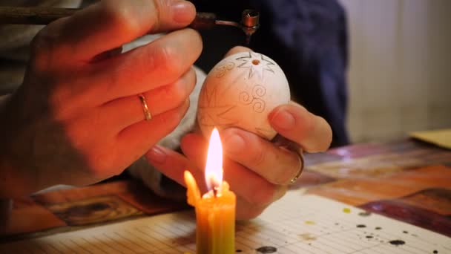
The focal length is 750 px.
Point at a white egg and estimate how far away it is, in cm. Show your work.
Location: (242, 94)
Opposite edges: (197, 120), (282, 71)
Size in pixels = √((282 - 197)² + (120 - 71)²) = 98 px
Actual size ≈ 4.5 cm
Distance from the camera = focal length · actual size / size in pixels = 750 · 4.5 / 98 = 34.4 cm
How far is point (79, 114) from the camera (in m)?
0.314
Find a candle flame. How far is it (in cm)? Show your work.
Location: (214, 161)
Opposite edges: (212, 189), (215, 128)
Size in pixels = √((215 - 212)² + (189 - 128)²) = 61 px
Actual size ≈ 2.4 cm
Distance from the camera = focal length · actual size / size in pixels = 750 · 2.4 / 61 = 29.5 cm
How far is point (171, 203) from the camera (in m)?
0.407
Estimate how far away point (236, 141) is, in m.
0.332
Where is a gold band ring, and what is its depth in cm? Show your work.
Location: (300, 168)
Opposite edges: (294, 183), (301, 154)
Size in pixels = √((301 - 294)² + (183 - 154)²) = 30 px
Actual size ≈ 1.4 cm
Distance from the camera = focal length · actual size / size in pixels = 750 · 1.4 / 30 = 35.0 cm
